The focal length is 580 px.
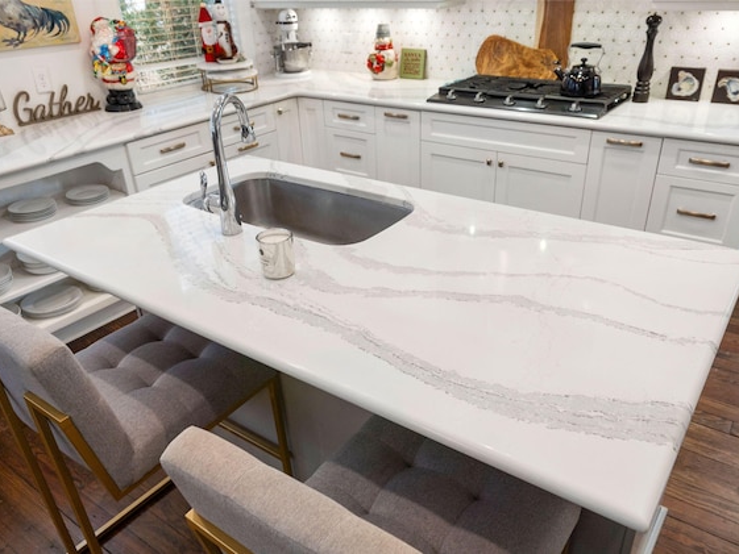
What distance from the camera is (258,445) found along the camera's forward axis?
1789mm

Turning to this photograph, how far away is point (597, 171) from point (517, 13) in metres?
1.16

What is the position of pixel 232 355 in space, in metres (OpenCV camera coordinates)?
(-0.36, 0.21, 1.52)

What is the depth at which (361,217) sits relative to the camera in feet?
6.22

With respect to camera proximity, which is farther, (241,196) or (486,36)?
(486,36)

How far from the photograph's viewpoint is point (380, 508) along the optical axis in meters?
1.10

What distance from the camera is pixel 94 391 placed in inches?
45.4

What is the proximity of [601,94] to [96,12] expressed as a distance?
2693 mm

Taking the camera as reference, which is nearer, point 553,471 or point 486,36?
point 553,471

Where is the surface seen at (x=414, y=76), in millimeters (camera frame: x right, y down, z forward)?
(295, -1324, 3863)

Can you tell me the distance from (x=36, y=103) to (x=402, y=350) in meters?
2.78

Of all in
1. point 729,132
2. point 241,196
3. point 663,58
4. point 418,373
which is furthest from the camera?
point 663,58

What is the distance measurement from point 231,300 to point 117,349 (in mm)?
509

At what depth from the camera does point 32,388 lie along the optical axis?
1169mm

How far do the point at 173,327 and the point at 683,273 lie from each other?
1320mm

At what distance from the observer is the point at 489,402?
96 cm

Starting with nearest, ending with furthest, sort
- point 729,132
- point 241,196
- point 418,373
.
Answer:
1. point 418,373
2. point 241,196
3. point 729,132

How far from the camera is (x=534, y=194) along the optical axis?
10.1ft

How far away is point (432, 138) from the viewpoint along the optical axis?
326cm

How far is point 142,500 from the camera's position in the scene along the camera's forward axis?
1857mm

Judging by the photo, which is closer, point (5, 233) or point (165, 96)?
point (5, 233)

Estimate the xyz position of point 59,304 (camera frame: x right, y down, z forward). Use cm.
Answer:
(-143, 13, 265)

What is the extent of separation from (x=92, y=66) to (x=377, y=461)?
2892 millimetres
